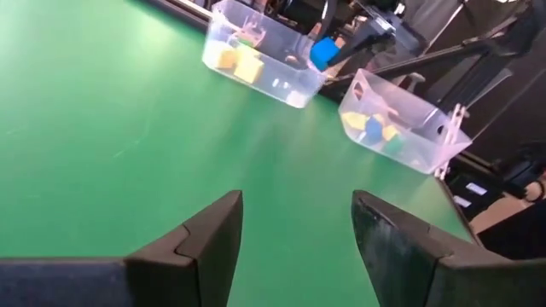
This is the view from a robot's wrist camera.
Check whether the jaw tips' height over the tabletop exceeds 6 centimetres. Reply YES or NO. YES
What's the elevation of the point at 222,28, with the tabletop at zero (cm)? 6
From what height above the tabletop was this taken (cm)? 17
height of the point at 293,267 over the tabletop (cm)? 0
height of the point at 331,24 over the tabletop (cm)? 13
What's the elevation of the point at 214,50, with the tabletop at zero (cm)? 3
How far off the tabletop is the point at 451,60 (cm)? 16
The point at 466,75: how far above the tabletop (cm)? 15
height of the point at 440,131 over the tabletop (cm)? 6
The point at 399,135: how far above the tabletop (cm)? 4
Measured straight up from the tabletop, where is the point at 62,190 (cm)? 0
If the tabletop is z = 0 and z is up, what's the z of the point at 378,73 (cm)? 8
